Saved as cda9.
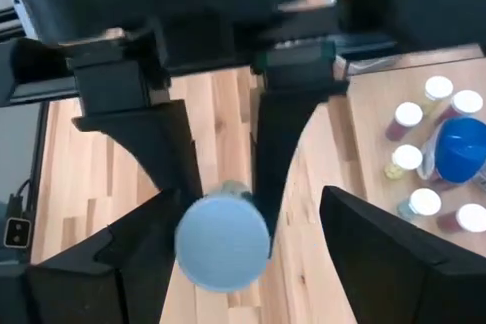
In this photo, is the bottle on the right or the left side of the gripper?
Right.

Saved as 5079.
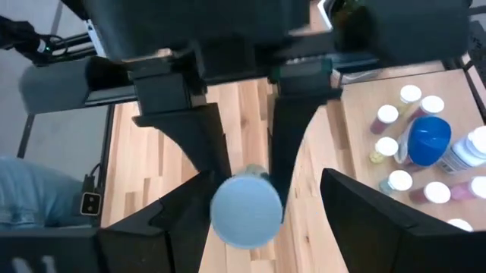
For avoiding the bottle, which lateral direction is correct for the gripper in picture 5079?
Left.

